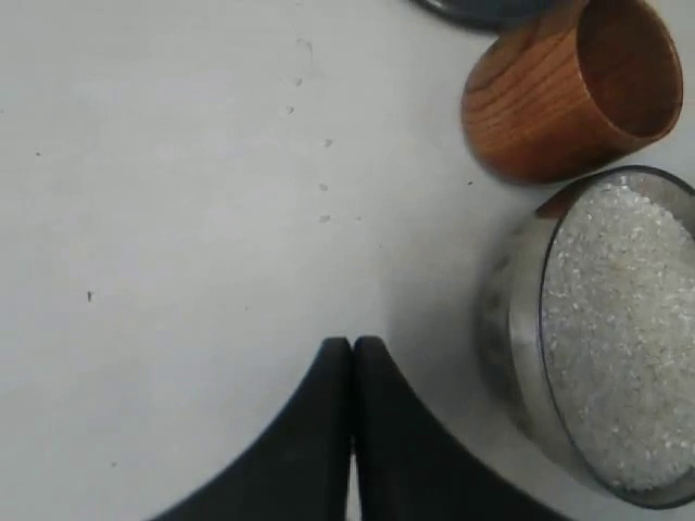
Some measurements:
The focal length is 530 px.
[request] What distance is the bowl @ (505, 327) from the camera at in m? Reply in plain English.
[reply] Around 0.211 meters.
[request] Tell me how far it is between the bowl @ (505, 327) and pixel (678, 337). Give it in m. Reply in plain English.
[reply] ~0.098 meters
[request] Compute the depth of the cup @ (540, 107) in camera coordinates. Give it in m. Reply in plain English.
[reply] Its depth is about 0.220 meters.
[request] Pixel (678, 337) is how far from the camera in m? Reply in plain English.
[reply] About 0.248 meters from the camera.
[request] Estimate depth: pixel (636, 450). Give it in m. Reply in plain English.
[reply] The depth is 0.222 meters.
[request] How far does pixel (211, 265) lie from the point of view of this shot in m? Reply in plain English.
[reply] Depth: 0.211 meters.
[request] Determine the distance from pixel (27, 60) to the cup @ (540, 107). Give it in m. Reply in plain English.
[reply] About 0.195 meters apart.
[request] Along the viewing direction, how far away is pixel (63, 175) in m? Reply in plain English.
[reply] Somewhere near 0.193 meters.
